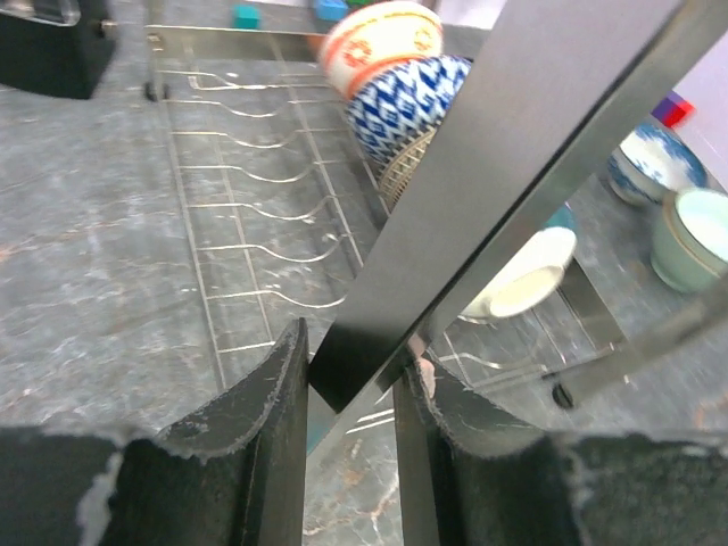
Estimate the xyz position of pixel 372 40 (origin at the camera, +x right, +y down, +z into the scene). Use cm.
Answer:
(0.7, -18.1, 38.2)

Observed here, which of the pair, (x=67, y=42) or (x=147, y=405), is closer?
(x=147, y=405)

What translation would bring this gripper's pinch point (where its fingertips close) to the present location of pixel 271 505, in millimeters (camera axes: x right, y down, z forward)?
(-11, 16, -75)

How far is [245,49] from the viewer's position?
541mm

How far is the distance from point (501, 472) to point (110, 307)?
1.146 feet

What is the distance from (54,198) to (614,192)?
581 millimetres

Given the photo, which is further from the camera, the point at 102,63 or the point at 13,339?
the point at 102,63

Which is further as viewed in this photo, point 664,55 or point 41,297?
point 41,297

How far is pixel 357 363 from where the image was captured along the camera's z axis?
115 mm

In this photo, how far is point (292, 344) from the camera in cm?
12.3

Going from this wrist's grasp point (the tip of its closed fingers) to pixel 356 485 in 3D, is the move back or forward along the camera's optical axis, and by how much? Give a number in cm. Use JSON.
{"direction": "forward", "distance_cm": 16.9}

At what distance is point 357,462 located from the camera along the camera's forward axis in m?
0.33

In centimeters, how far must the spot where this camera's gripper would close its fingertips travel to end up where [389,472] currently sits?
21.4

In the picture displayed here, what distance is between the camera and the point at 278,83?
52.6 cm

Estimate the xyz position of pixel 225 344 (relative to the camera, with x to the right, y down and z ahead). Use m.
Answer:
(-0.098, 0.050, 0.347)

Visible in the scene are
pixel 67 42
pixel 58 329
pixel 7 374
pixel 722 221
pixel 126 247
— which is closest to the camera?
pixel 7 374

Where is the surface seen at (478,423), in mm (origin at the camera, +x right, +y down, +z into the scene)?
(18, 24, 78)

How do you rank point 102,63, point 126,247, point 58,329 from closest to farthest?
point 58,329, point 126,247, point 102,63

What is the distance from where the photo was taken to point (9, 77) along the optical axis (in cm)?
41.7

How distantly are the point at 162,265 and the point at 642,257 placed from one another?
48.4 centimetres

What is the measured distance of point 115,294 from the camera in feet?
1.13

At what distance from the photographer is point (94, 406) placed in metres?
0.30

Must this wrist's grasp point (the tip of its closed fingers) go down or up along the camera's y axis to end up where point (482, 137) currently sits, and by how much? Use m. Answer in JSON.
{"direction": "up", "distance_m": 0.039}

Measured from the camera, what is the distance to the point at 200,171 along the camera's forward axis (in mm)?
429

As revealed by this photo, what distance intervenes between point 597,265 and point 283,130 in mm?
348

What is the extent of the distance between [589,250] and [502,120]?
1.626ft

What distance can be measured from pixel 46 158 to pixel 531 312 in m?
0.43
